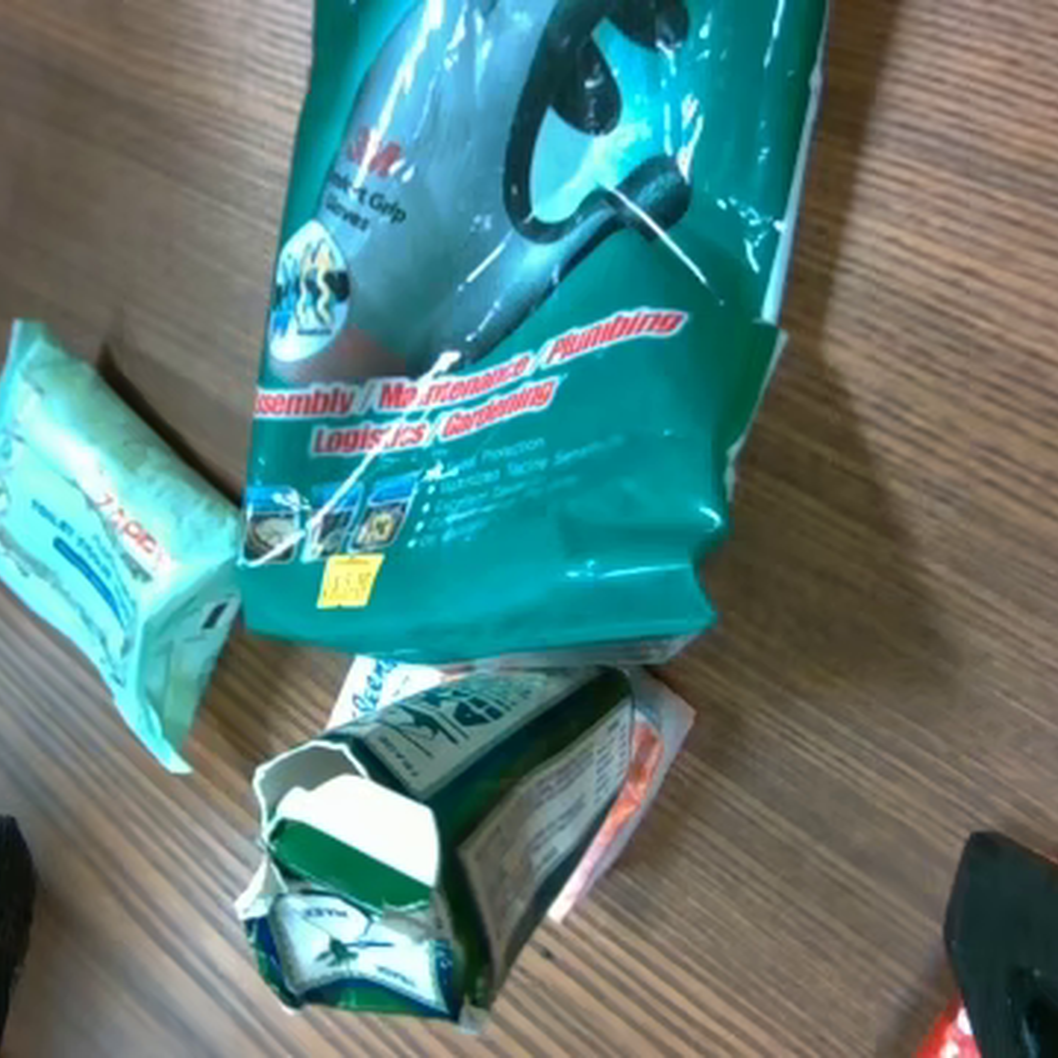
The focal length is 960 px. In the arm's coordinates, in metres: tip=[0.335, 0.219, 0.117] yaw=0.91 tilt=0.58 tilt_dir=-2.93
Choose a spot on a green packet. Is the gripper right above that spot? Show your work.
Green packet: at (436, 806)
Where the gripper would land: (758, 647)
Offset right in the image ≈ -0.018 m
Offset up in the image ≈ -0.003 m
Image right, in the arm's axes = (cos(yaw), sin(yaw)) = (cos(0.91), sin(0.91)) = (0.614, 0.790)
Image up, in the arm's axes = (-sin(yaw), cos(yaw)) = (-0.790, 0.614)
Move = offset right × image right + offset up × image up = -0.018 × (0.614, 0.790) + (-0.003) × (-0.790, 0.614) = (-0.009, -0.016) m
Goal = tip + move = (0.335, 0.219) + (-0.009, -0.016) = (0.326, 0.203) m
Length of the move = √((-0.009)² + (-0.016)²) = 0.018 m
Lined up (within 0.02 m)? 0.018 < 0.02, so yes
